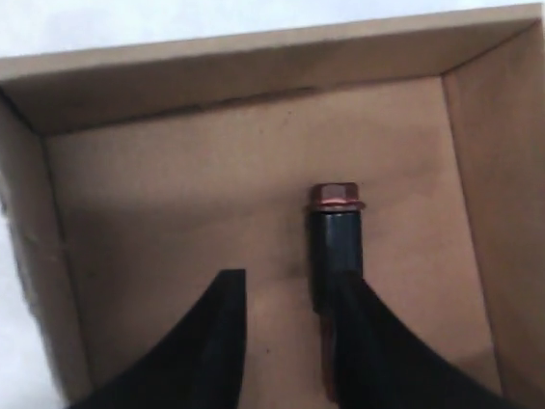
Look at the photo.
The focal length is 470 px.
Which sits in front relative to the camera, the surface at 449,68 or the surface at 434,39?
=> The surface at 434,39.
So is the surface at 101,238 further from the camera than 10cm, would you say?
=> Yes.
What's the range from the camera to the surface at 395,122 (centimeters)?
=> 18.6cm.
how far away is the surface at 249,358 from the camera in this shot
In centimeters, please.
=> 16.3cm.
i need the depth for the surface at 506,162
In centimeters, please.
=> 16.7cm.
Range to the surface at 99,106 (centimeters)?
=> 13.7cm.
